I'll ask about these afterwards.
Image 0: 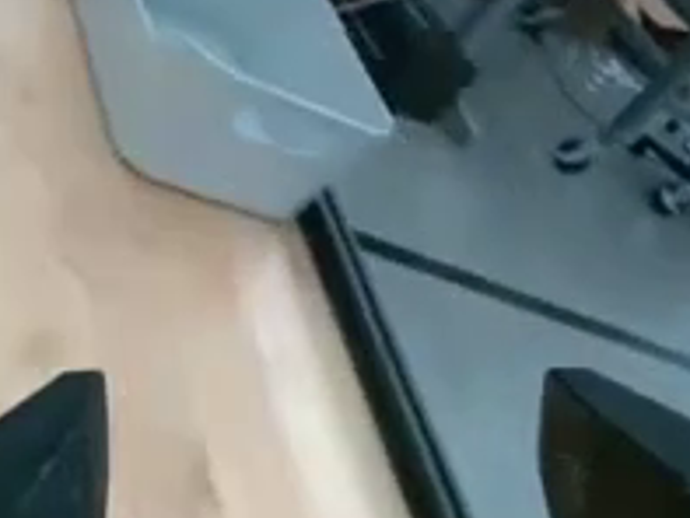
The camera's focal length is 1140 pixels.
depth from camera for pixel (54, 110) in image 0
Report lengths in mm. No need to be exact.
Measured from the camera, pixel (54, 110) in image 0 is 572 mm away.
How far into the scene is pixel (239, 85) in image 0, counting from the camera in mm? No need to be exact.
Pixel (239, 85) in image 0 is at a depth of 538 mm.
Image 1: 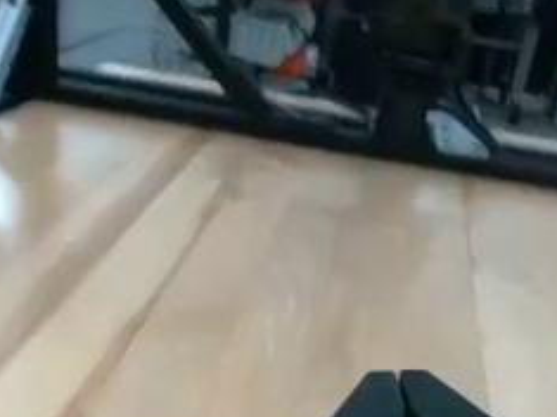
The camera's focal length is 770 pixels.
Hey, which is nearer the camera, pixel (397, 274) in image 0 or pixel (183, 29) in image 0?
In the depth comparison of pixel (397, 274) in image 0 and pixel (183, 29) in image 0, the closer one is pixel (183, 29) in image 0.
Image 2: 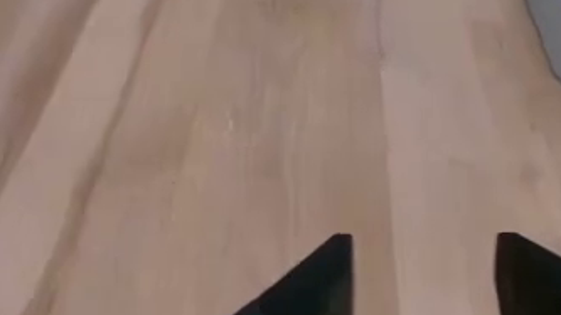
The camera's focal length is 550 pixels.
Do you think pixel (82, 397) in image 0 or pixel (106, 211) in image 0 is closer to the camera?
In the depth comparison of pixel (82, 397) in image 0 and pixel (106, 211) in image 0, the closer one is pixel (82, 397) in image 0.
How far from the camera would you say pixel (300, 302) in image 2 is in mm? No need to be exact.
Pixel (300, 302) in image 2 sits 75 mm from the camera.
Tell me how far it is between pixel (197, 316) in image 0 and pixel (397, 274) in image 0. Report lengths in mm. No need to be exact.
The estimated distance from pixel (397, 274) in image 0 to pixel (197, 316) in image 0 is 2094 mm.
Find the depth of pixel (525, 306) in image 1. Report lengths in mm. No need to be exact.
From the look of it, pixel (525, 306) in image 1 is 482 mm from the camera.
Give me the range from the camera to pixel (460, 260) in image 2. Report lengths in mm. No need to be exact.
Along the camera's viewing axis, pixel (460, 260) in image 2 is 339 mm out.
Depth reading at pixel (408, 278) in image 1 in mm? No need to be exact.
Relative to the camera, pixel (408, 278) in image 1 sits at a depth of 497 mm.
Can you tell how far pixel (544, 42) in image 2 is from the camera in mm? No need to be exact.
The range from the camera to pixel (544, 42) in image 2 is 503 mm.
